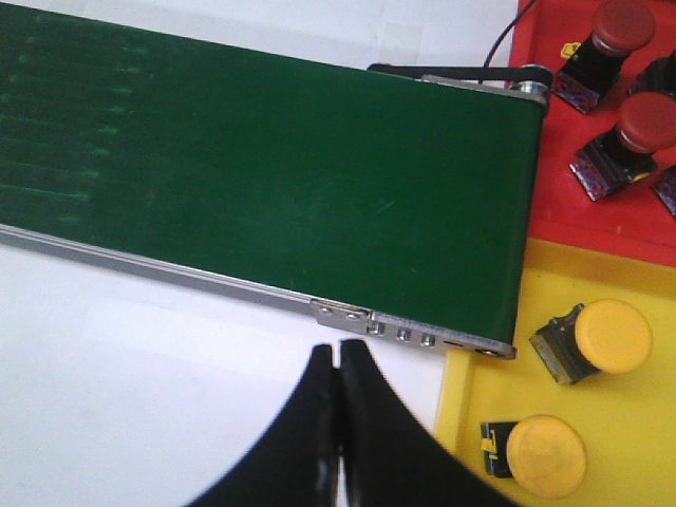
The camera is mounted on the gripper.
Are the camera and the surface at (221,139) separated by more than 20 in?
Nope.
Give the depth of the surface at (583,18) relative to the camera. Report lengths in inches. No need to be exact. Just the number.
16
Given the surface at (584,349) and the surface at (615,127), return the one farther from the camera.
surface at (615,127)
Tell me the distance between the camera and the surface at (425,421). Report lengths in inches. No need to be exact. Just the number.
13
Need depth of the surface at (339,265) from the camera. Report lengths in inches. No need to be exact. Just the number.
12
